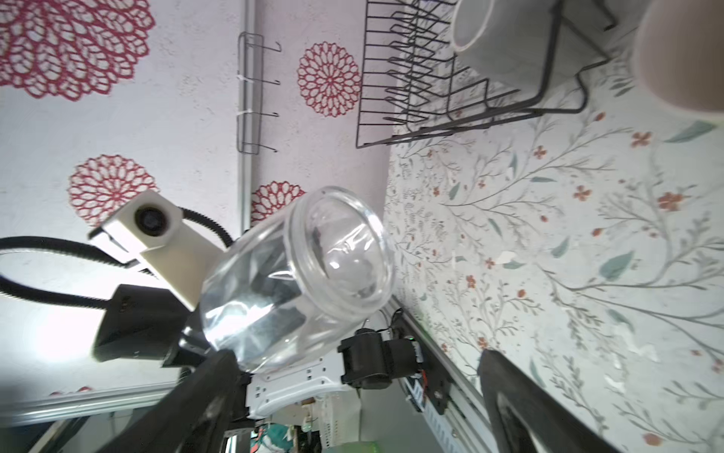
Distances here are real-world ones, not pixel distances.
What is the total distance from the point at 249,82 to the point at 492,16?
0.557m

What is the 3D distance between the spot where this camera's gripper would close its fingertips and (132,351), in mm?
227

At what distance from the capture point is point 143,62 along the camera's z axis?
54.9 cm

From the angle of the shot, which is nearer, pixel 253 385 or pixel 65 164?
pixel 253 385

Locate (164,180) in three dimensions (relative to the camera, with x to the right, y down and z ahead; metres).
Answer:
(-0.458, -0.087, 0.595)

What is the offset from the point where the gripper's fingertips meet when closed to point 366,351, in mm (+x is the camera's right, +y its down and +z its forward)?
(13, 160, 338)

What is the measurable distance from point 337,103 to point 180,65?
365 millimetres

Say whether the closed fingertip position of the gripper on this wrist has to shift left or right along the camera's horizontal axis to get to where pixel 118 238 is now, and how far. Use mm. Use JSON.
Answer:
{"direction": "left", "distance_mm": 156}

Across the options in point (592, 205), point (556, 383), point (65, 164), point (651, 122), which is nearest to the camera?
point (651, 122)

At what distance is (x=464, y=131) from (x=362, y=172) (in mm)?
372

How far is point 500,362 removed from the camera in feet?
0.274

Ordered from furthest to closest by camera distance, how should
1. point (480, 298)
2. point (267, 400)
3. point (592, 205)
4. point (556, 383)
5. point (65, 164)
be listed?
1. point (65, 164)
2. point (267, 400)
3. point (480, 298)
4. point (556, 383)
5. point (592, 205)

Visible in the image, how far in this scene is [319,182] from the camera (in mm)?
705

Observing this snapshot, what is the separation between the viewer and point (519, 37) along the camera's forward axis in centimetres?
19.9

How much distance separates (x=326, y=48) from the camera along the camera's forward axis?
2.141ft

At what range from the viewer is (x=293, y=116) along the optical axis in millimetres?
658

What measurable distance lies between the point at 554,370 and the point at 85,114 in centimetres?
89.9

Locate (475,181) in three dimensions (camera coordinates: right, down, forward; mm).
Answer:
(171, -53, 373)

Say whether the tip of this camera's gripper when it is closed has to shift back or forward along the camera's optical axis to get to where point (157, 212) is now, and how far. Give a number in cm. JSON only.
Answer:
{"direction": "forward", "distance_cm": 9.0}

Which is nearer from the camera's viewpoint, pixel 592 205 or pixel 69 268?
pixel 592 205

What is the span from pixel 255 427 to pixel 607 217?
0.592 m

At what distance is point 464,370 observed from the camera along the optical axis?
37.9cm

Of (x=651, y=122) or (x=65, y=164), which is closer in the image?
(x=651, y=122)

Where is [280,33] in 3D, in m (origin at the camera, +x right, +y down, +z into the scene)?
(-0.192, -0.425, 0.617)

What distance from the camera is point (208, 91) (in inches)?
23.25

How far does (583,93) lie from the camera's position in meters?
0.240

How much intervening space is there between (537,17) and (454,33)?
0.206 ft
